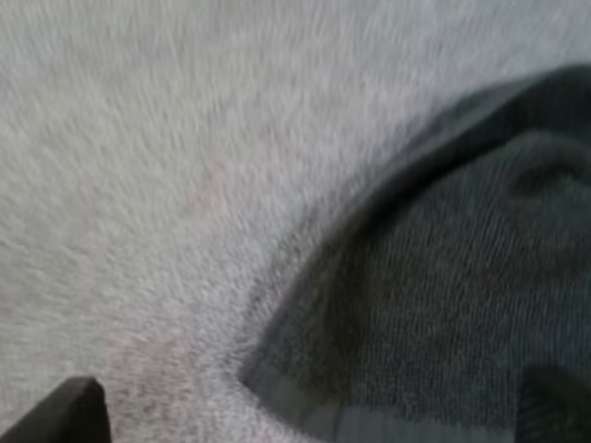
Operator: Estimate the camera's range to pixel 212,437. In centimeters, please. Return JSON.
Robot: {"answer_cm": 22.0}
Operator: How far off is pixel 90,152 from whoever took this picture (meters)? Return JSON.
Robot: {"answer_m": 0.242}
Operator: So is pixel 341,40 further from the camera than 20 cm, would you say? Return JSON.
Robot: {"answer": true}
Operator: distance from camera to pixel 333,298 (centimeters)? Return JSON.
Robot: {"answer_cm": 23.5}
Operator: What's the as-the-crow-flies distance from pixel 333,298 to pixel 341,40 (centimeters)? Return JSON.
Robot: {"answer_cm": 10.1}
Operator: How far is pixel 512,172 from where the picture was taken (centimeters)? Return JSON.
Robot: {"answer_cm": 25.3}
